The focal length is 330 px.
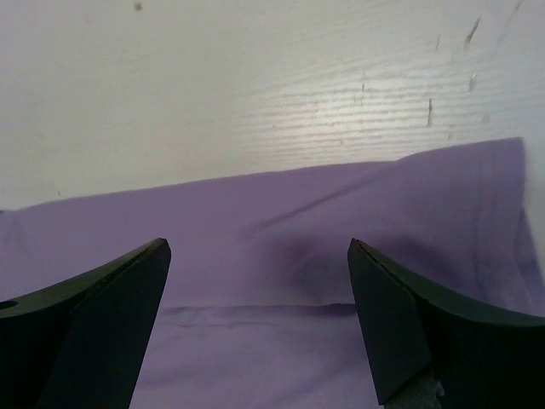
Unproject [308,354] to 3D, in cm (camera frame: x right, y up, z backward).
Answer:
(2.6, -10.5, -24.1)

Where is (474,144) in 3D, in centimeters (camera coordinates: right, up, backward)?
(11.1, 3.6, -18.2)

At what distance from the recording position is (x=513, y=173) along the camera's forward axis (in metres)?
0.18

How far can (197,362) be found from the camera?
0.28m

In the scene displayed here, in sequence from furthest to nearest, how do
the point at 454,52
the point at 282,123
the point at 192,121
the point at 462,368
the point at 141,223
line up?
the point at 141,223
the point at 192,121
the point at 282,123
the point at 454,52
the point at 462,368

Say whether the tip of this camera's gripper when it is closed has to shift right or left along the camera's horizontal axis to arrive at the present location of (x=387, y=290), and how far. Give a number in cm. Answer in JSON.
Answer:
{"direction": "right", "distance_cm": 4.1}

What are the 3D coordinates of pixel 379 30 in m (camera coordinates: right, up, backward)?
(0.062, 0.104, -0.192)

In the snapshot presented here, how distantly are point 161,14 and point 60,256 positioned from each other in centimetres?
24.9

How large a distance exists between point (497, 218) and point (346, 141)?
9.6cm

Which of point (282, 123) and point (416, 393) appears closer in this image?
point (416, 393)

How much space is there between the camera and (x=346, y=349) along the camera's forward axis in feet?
0.75

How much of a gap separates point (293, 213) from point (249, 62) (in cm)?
10.7

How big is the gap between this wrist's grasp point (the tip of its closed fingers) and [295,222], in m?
0.08

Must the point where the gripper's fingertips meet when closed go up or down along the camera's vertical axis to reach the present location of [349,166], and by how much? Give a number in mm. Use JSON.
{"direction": "up", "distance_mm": 44}

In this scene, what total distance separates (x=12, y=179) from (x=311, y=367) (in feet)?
1.15

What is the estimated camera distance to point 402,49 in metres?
0.19

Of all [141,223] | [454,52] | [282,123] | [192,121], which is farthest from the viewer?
[141,223]

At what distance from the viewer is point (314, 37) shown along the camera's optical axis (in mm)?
207

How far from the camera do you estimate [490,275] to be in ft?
0.62

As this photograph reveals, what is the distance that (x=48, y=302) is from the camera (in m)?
0.08

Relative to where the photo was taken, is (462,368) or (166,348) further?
(166,348)

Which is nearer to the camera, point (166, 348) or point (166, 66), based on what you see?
point (166, 66)

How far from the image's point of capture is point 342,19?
19.9 centimetres

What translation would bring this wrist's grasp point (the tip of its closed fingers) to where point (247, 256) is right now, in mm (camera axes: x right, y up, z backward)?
(-13, -19, -99)

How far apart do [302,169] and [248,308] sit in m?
0.11

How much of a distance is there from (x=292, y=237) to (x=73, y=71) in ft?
0.80

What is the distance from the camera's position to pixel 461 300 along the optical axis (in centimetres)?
8.3
